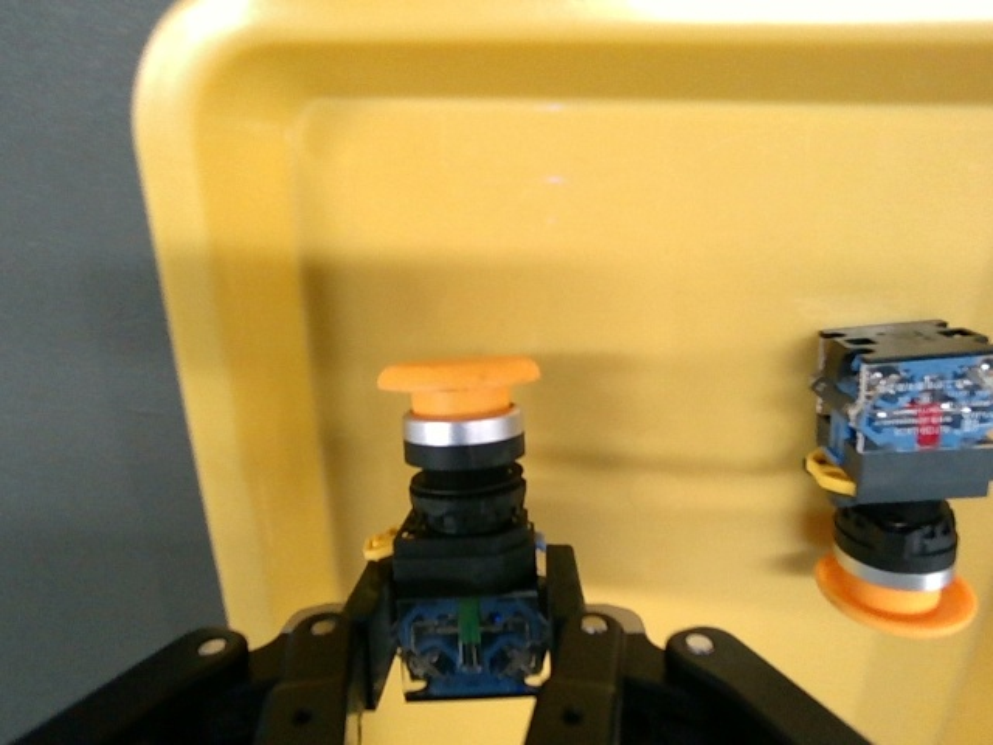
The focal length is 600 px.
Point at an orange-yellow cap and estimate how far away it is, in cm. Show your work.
Location: (470, 387)
Edges: (457, 358), (461, 417)
Apparent span = √((461 - 457)² + (417 - 358)²) = 59 px
True span ≈ 1.4 cm
Depth = focal length × true span / apparent span = 600 × 1.4 / 59 = 14.2 cm
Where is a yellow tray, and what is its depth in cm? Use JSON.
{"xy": [608, 193], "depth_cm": 16.0}
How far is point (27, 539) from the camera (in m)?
0.228
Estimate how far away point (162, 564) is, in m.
0.225
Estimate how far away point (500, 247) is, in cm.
16.8
